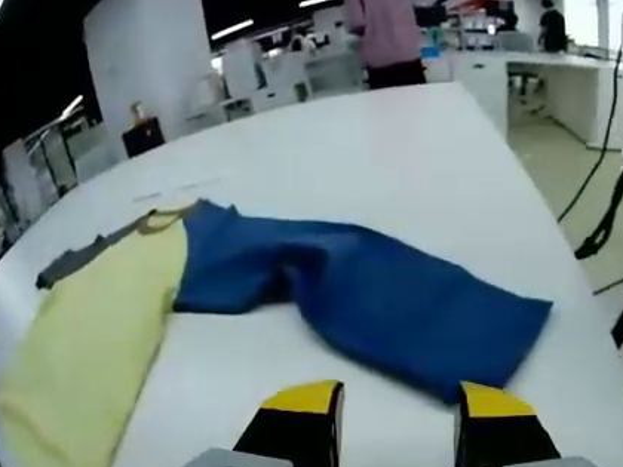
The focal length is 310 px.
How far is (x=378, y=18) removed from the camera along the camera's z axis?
52.04 inches

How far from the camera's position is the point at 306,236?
0.264m

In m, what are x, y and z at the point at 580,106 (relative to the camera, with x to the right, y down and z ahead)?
(2.177, -1.129, 1.754)

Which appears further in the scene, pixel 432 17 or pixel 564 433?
pixel 432 17

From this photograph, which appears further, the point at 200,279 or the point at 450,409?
the point at 200,279

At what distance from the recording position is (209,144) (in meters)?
0.862

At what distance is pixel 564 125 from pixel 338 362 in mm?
3266

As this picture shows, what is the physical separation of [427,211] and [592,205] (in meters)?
1.764

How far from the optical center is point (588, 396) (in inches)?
3.57

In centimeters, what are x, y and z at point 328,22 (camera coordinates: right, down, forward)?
(8.7, -402.2, 507.5)

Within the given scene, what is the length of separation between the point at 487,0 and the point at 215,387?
5.596 meters

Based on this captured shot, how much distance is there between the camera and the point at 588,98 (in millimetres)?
1611

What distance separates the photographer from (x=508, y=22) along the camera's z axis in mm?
3049

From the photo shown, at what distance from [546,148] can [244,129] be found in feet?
7.638

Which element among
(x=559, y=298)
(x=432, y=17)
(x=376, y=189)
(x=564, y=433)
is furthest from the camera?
(x=432, y=17)

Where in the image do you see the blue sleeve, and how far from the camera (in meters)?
[373, 300], 0.187 meters

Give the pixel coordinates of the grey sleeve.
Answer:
(83,258)

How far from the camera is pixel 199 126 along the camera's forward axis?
9.226 ft

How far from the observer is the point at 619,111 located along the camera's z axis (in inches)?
57.16
